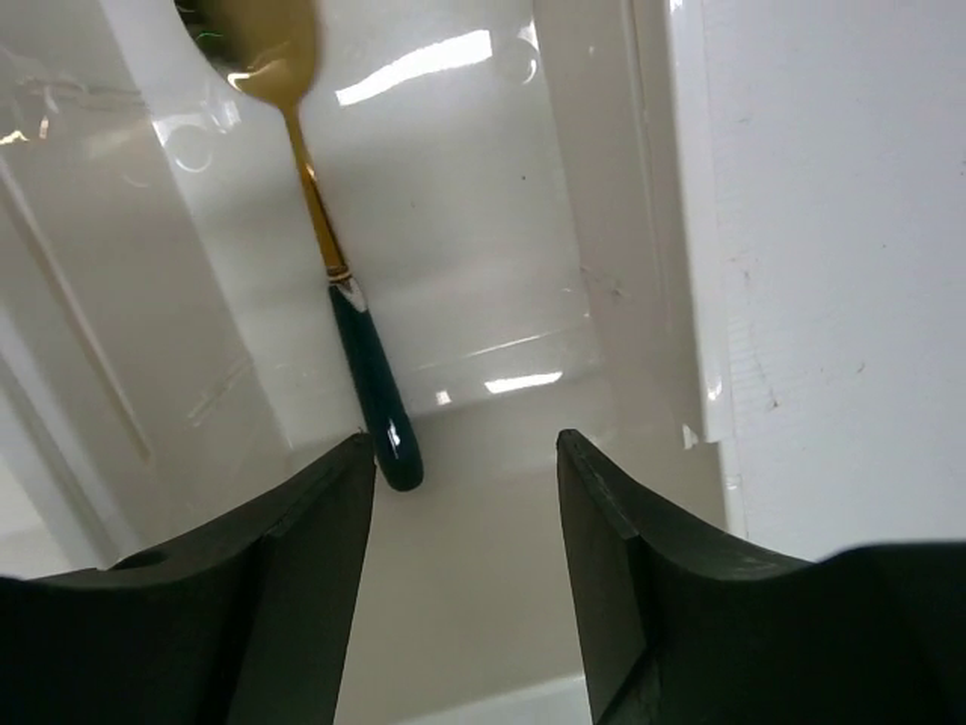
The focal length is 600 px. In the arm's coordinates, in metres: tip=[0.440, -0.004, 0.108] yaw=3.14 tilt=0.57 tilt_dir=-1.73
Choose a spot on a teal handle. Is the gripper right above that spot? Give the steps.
Teal handle: pixel (387, 422)
Spot straight below the gripper: (452, 360)
Offset right in the image ~ -0.024 m
Offset up in the image ~ -0.018 m
Image right, in the arm's axes = (cos(yaw), sin(yaw)) = (cos(3.14), sin(3.14)) = (-1.000, 0.002)
Image up, in the arm's axes = (-sin(yaw), cos(yaw)) = (-0.002, -1.000)
Move = offset right * image right + offset up * image up = -0.024 * (-1.000, 0.002) + (-0.018) * (-0.002, -1.000) = (0.024, 0.018) m
Goal = tip + move = (0.440, -0.004) + (0.024, 0.018) = (0.464, 0.014) m
Length of the move = sqrt(0.024**2 + 0.018**2) = 0.030 m
Lined up (within 0.02 m)? 0.030 >= 0.02, so no
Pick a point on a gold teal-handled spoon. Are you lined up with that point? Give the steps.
Gold teal-handled spoon: pixel (260, 44)
Spot straight below the gripper: (452, 360)
Offset right in the image ~ -0.050 m
Offset up in the image ~ 0.099 m
Image right, in the arm's axes = (cos(yaw), sin(yaw)) = (cos(3.14), sin(3.14)) = (-1.000, 0.002)
Image up, in the arm's axes = (-sin(yaw), cos(yaw)) = (-0.002, -1.000)
Move = offset right * image right + offset up * image up = -0.050 * (-1.000, 0.002) + 0.099 * (-0.002, -1.000) = (0.050, -0.099) m
Goal = tip + move = (0.440, -0.004) + (0.050, -0.099) = (0.490, -0.103) m
Length of the move = sqrt(0.050**2 + (-0.099)**2) = 0.111 m
Lined up (within 0.02 m)? 0.111 >= 0.02, so no
